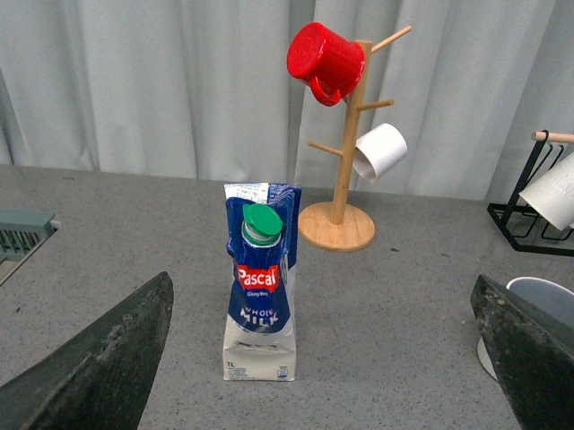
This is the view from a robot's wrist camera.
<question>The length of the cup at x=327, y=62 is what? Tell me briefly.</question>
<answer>Lengthwise, the cup at x=327, y=62 comes in at around 0.092 m.</answer>
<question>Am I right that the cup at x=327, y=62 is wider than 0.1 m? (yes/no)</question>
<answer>No</answer>
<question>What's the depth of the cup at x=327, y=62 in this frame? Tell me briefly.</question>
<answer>Along the camera's viewing axis, the cup at x=327, y=62 is 0.403 m out.</answer>
